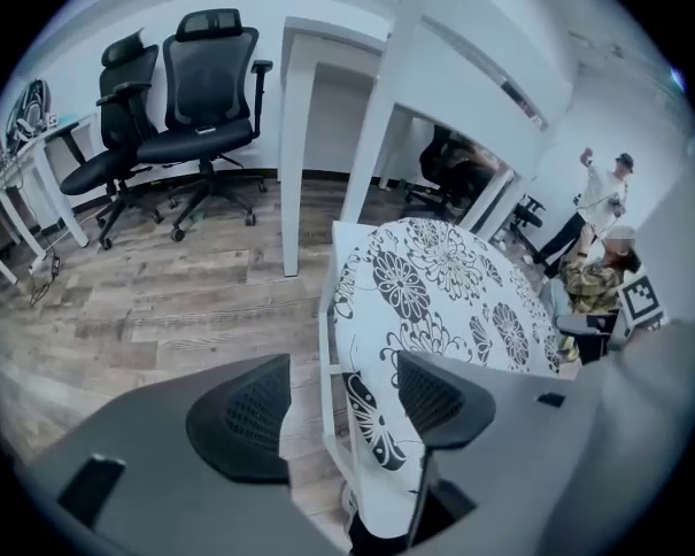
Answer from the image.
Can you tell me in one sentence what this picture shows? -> A wide-angle view past a dark gripper shows a room with a wood-look floor, black office chairs, white furniture, a seat with a black-and-white floral pattern, and people off to the right.
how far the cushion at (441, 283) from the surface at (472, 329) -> 7.6 cm
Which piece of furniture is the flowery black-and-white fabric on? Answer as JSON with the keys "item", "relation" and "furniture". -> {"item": "flowery black-and-white fabric", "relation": "on", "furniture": "white chair"}
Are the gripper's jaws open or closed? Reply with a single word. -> Open
